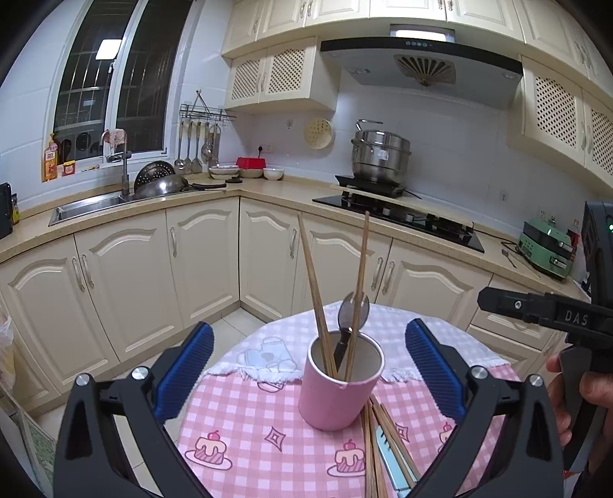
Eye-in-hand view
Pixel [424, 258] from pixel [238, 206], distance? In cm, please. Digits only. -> 95.5
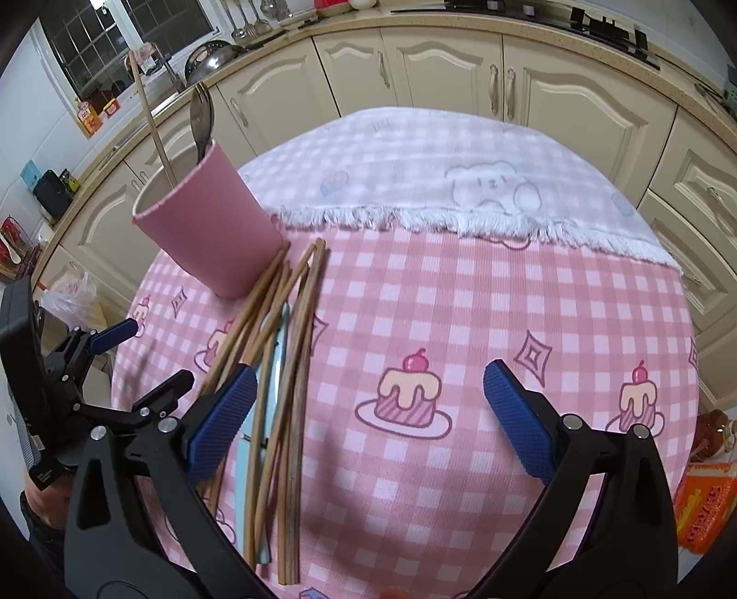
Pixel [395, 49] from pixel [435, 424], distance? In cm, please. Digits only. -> 93.8
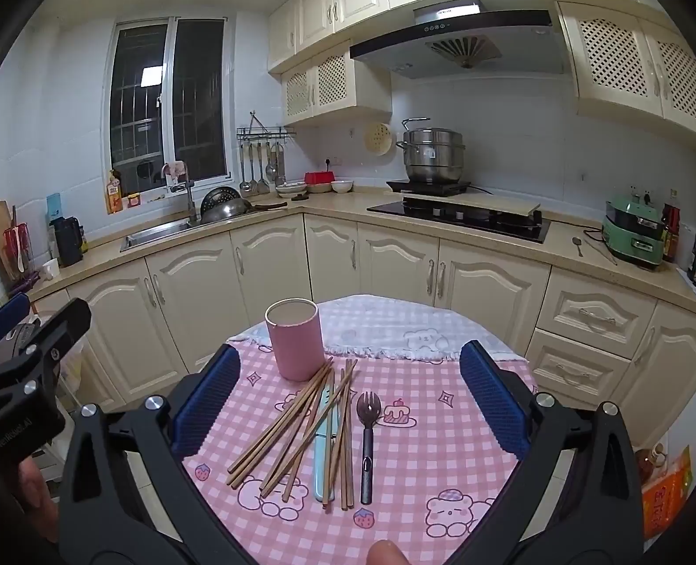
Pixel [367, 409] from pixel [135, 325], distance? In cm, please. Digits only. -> 116.1
